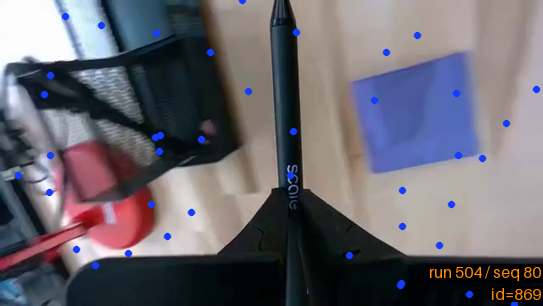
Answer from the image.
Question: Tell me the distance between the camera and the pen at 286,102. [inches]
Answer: About 3.7 inches.

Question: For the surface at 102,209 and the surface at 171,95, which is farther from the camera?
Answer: The surface at 102,209 is deeper.

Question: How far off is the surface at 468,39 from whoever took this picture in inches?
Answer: Close to 6.9 inches.

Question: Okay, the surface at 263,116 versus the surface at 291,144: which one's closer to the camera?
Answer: the surface at 291,144

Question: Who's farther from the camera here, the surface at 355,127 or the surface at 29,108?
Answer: The surface at 29,108 is the farther one.

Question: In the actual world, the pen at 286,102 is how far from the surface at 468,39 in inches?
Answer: ~6.2 inches

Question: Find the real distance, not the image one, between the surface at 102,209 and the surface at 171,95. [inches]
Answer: 7.4 inches or so.

